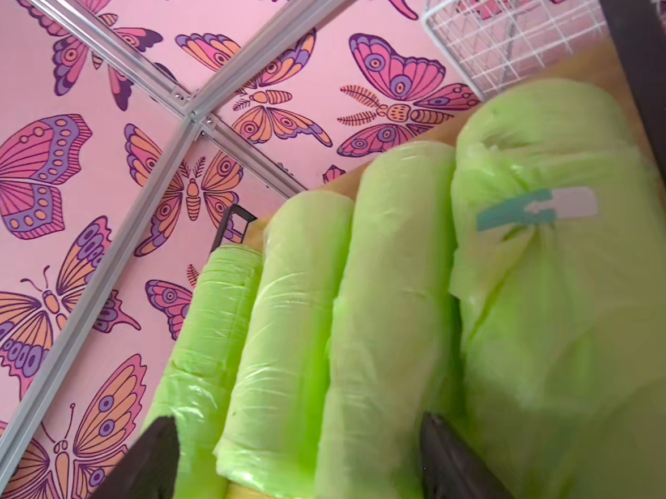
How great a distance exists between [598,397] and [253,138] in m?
0.666

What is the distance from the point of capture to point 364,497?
0.097 metres

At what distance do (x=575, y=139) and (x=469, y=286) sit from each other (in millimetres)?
52

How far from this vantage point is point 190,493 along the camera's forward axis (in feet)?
0.616

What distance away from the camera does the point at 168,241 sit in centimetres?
61.6

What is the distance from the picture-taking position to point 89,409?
534 millimetres

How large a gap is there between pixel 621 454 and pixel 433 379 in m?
0.040

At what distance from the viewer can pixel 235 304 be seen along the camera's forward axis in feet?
0.744

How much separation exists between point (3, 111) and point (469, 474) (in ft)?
2.165

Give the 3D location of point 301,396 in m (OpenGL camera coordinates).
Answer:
(-0.013, -0.050, -0.145)

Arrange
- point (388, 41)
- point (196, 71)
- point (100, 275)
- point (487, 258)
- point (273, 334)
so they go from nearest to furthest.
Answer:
1. point (487, 258)
2. point (273, 334)
3. point (388, 41)
4. point (100, 275)
5. point (196, 71)

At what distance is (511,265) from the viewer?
104 mm

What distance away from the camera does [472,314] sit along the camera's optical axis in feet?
0.350

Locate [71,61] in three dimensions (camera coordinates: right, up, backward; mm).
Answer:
(-400, 268, -528)

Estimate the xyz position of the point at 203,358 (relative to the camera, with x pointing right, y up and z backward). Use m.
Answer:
(-0.073, -0.056, -0.209)

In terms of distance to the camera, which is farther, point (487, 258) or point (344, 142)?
point (344, 142)

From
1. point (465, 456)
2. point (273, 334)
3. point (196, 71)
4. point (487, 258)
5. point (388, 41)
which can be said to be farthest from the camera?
point (196, 71)

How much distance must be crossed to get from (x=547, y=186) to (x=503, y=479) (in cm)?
7.0

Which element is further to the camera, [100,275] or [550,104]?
[100,275]

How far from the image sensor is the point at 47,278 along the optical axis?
0.504 metres

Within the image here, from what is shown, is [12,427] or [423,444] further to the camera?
[12,427]

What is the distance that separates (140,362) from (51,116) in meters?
0.370

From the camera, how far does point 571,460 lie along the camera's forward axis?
3.22 inches
